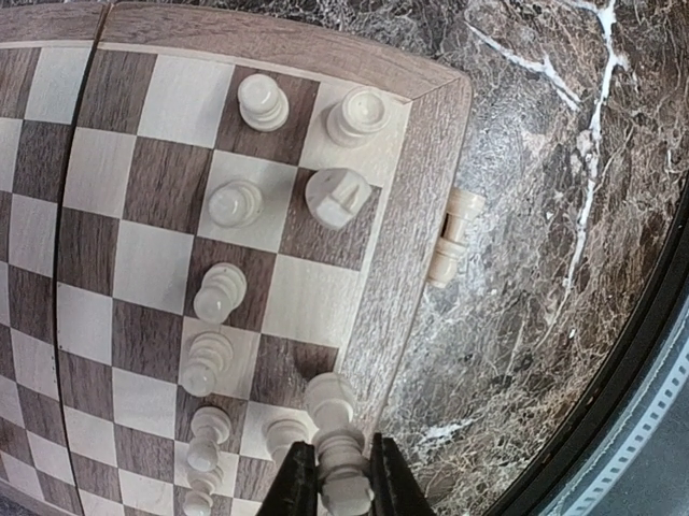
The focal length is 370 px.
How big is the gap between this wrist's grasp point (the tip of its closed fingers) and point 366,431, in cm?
5.8

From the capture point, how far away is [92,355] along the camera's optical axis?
12.7 cm

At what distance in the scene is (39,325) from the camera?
0.401 feet

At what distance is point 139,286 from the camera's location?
0.407ft

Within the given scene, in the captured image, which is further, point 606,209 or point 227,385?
point 606,209

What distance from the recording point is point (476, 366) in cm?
17.2

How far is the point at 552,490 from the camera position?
204 mm

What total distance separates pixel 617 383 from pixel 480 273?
0.147m

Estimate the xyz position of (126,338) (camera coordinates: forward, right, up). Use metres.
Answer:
(0.127, -0.082, -0.031)

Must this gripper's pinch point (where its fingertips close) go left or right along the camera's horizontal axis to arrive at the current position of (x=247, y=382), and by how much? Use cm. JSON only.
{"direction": "left", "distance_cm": 3.7}

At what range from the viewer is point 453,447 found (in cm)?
18.3

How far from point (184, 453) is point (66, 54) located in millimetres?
175

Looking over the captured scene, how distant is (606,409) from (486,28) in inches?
9.70

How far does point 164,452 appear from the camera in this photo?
5.50 inches

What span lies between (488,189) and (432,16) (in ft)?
0.272

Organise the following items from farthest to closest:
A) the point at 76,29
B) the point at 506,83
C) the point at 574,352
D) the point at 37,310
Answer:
the point at 574,352 > the point at 506,83 > the point at 37,310 > the point at 76,29

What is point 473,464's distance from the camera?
0.188 metres

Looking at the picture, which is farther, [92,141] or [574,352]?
[574,352]

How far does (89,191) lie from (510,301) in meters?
0.190

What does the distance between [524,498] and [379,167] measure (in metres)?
0.249

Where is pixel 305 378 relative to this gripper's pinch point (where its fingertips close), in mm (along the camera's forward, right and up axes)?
(45, -14, 8)

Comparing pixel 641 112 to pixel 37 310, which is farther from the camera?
pixel 641 112

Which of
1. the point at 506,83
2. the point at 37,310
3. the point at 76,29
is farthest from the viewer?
the point at 506,83

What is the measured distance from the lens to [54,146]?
109 mm

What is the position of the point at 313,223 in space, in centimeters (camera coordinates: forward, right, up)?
(12.6, -0.7, 1.2)

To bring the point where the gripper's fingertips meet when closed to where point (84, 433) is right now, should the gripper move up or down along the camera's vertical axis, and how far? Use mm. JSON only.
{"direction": "down", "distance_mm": 29}

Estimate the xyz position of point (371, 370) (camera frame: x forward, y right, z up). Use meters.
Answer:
(0.140, 0.014, -0.043)
